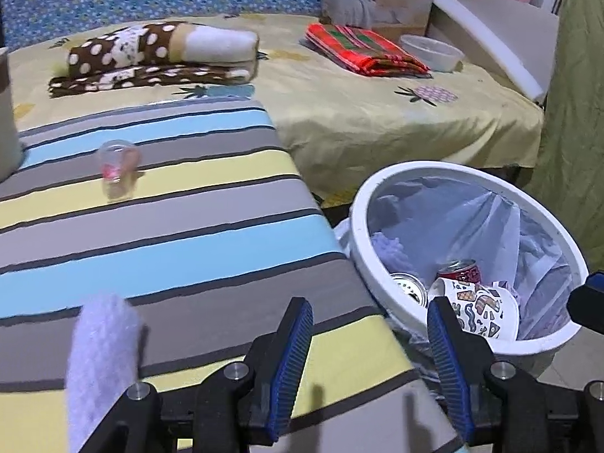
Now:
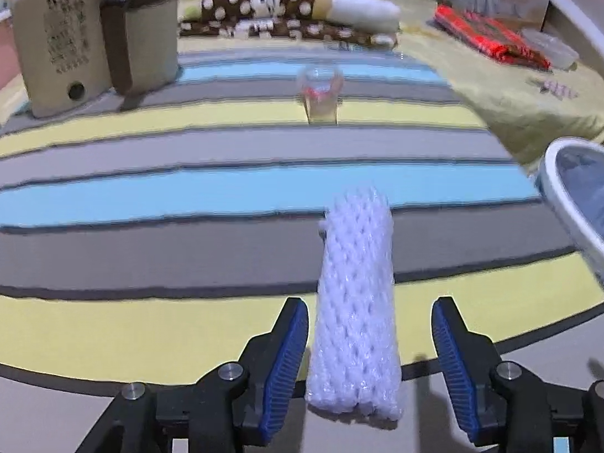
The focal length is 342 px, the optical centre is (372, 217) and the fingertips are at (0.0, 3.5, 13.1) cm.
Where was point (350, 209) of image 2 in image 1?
[91, 308]
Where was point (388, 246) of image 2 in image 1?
[129, 342]
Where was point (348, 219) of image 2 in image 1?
[86, 323]
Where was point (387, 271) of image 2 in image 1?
[123, 370]
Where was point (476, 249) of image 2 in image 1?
[237, 328]
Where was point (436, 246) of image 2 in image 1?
[192, 330]
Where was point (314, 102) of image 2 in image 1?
[110, 181]
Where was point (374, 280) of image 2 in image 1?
[99, 385]
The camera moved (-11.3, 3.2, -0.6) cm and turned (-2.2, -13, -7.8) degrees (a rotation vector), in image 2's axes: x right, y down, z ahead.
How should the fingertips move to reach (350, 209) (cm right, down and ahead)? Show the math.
In image 1: (91, 308)
Lens distortion: too large to triangulate
Depth ≈ 16.9 cm
Right of the camera = (x - centre x) × depth / focal length = (350 - 372) × 16.9 / 342 = -1.1 cm
Down from the camera = (y - centre y) × depth / focal length = (209 - 217) × 16.9 / 342 = -0.4 cm
From the fingertips = (right, down, depth) - fingertips = (-1.1, -0.4, 16.9) - (0.0, 3.5, 13.1) = (-1.1, -3.9, 3.8) cm
If I closed now, would that point be between the fingertips? no
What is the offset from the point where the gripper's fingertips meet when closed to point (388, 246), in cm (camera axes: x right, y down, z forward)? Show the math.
In image 1: (129, 342)
Lens distortion: too large to triangulate
Depth ≈ 16.3 cm
Right of the camera = (x - centre x) × depth / focal length = (388 - 372) × 16.3 / 342 = 0.8 cm
Down from the camera = (y - centre y) × depth / focal length = (246 - 217) × 16.3 / 342 = 1.4 cm
From the fingertips = (right, down, depth) - fingertips = (0.8, 1.4, 16.3) - (0.0, 3.5, 13.1) = (0.8, -2.1, 3.2) cm
If I closed now, would that point be between the fingertips? no
